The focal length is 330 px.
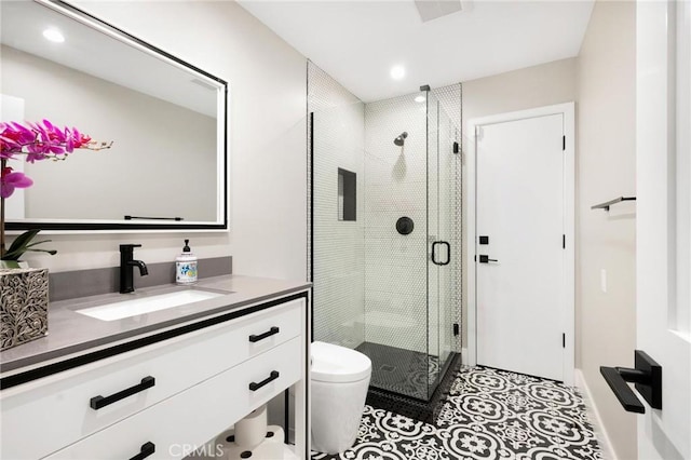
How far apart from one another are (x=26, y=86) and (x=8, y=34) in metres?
0.16

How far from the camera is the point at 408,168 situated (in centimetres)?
239

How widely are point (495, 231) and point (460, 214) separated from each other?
0.32 m

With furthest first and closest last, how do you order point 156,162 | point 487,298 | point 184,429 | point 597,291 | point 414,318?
1. point 487,298
2. point 414,318
3. point 597,291
4. point 156,162
5. point 184,429

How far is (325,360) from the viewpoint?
1876 mm

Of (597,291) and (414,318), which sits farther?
(414,318)

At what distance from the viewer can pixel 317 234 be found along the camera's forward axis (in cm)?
249

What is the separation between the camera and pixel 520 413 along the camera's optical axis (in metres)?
2.14

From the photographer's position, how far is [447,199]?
271cm

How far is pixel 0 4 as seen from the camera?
1059 mm

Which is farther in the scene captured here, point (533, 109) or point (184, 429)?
point (533, 109)

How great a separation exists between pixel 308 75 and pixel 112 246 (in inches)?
71.9

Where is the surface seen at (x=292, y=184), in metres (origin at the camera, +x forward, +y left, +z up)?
(2.29, 0.37, 0.32)

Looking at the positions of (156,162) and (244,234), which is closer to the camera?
(156,162)

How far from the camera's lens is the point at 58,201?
117cm

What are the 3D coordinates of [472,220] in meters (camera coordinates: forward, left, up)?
(2.86, -1.10, 0.08)

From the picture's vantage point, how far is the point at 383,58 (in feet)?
8.15

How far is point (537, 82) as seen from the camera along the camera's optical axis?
8.71 feet

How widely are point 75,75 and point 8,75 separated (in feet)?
0.65

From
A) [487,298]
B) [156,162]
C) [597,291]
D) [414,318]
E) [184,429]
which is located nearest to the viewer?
[184,429]

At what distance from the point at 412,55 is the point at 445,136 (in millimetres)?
663

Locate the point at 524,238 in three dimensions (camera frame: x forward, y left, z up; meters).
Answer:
(2.70, -1.46, -0.07)

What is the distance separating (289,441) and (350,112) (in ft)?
7.74
